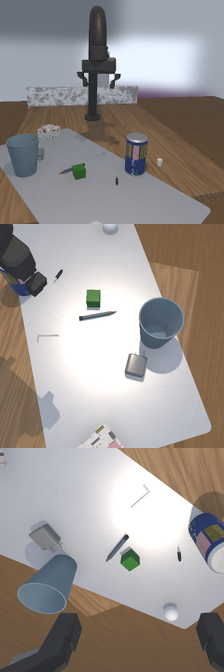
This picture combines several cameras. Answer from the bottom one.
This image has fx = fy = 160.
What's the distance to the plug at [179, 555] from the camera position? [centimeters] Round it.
Approx. 36 cm
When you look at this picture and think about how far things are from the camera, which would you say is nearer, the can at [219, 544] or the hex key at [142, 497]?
The can
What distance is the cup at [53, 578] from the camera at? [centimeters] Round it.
Approx. 34 cm
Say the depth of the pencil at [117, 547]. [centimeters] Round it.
Approx. 37 cm
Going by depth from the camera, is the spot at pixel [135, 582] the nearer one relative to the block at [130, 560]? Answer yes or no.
No
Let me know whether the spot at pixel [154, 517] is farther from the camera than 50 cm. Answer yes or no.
No
